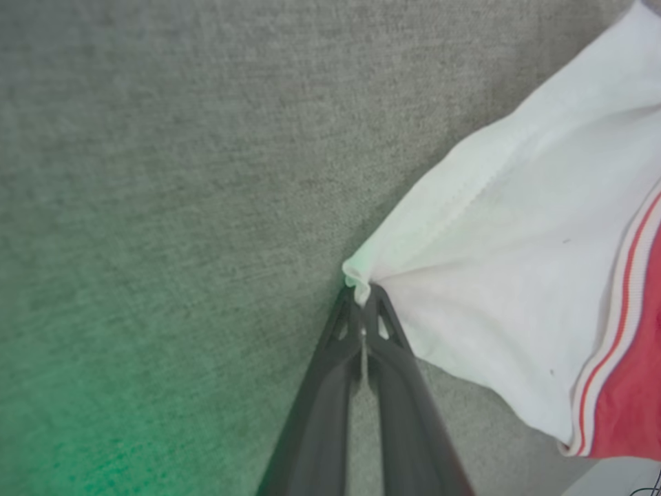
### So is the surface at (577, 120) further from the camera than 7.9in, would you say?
no

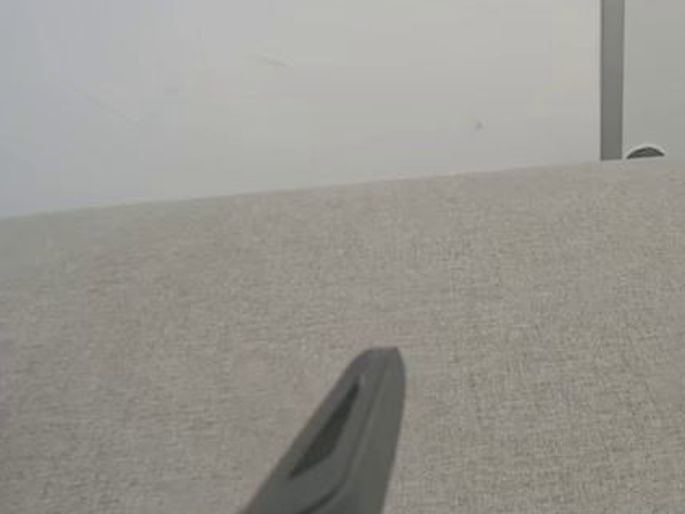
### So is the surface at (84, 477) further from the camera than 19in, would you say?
no

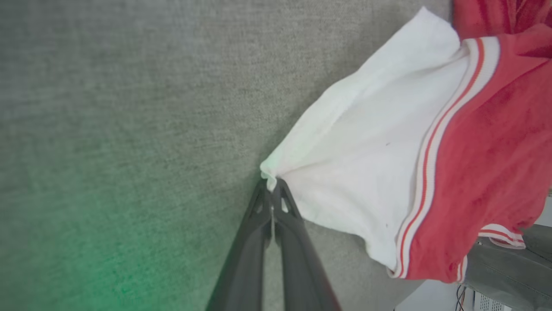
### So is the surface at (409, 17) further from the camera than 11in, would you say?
no

